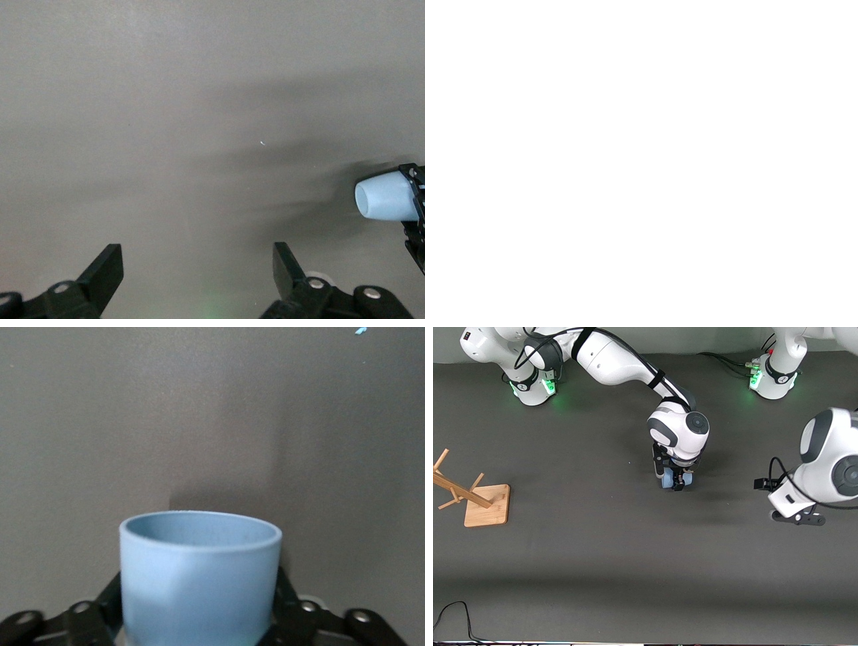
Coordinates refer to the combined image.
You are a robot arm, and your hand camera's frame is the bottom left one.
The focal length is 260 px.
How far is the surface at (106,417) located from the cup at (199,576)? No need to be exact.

About 0.13 m.

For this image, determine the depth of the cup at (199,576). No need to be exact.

About 0.10 m.

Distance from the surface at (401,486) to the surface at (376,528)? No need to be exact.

About 0.03 m.

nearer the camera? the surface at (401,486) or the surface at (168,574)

The surface at (168,574).

